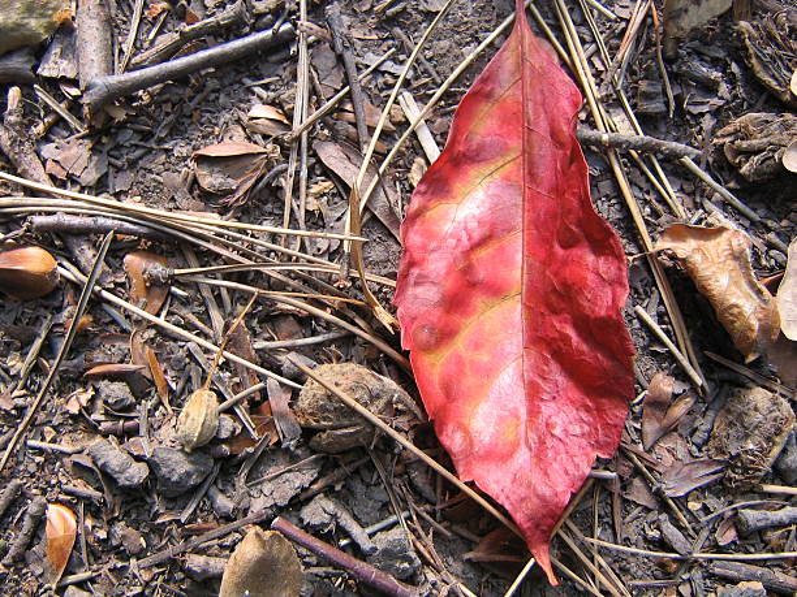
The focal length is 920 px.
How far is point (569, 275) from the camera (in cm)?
14.0
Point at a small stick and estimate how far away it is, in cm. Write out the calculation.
Pixel: (173, 329)
Opposite edges: (59, 272), (298, 386)
Apparent size = √((298 − 59)² + (386 − 272)²) = 265 px
Physical size ≈ 4.2 cm
Depth = focal length × physical size ÷ apparent size = 920 × 4.2 ÷ 265 = 14.6 cm
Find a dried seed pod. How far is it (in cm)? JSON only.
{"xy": [198, 419], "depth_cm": 13.7}
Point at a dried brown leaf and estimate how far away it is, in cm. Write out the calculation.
Pixel: (727, 282)
Opposite edges: (685, 224), (769, 344)
Apparent size = √((769 − 685)² + (344 − 224)²) = 146 px
Physical size ≈ 2.3 cm
Depth = focal length × physical size ÷ apparent size = 920 × 2.3 ÷ 146 = 14.5 cm
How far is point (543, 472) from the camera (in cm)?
13.2
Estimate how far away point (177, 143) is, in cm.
15.4
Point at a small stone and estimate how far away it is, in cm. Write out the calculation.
Pixel: (750, 433)
Opposite edges: (729, 483), (767, 392)
Apparent size = √((767 − 729)² + (483 − 392)²) = 99 px
Physical size ≈ 1.6 cm
Depth = focal length × physical size ÷ apparent size = 920 × 1.6 ÷ 99 = 14.9 cm
